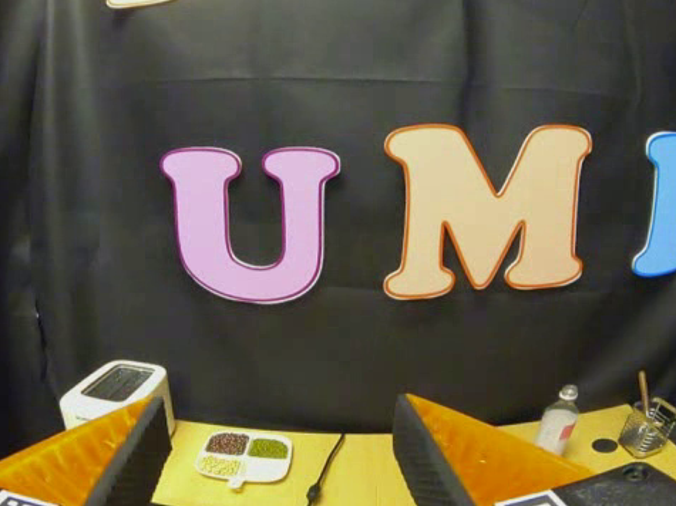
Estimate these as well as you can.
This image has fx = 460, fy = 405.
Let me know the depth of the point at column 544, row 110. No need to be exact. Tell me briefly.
Maybe 63 centimeters.
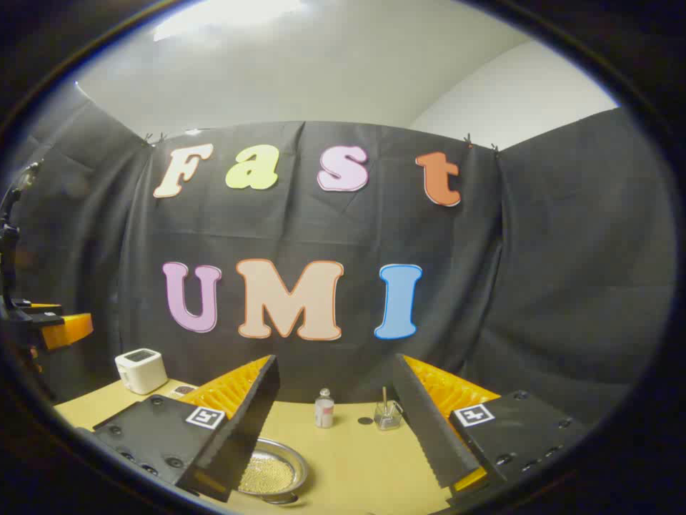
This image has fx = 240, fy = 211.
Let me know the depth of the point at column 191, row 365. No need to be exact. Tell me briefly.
Maybe 67 centimeters.
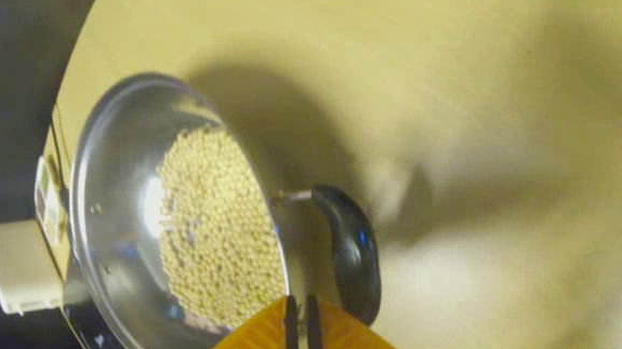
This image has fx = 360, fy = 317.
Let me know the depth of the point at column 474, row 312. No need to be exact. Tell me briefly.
Maybe 17 centimeters.
